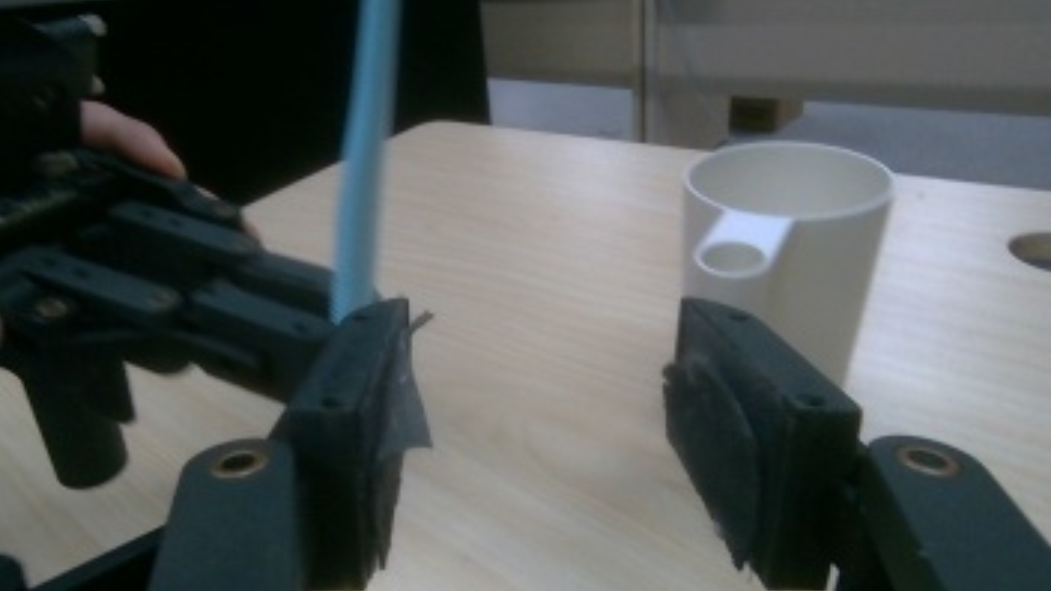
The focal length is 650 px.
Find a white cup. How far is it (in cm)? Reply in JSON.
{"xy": [786, 201], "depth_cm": 28.4}
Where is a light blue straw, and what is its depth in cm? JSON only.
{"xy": [368, 117], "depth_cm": 12.8}
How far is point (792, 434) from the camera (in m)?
0.070
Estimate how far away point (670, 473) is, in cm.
26.0
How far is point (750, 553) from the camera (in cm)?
7.7
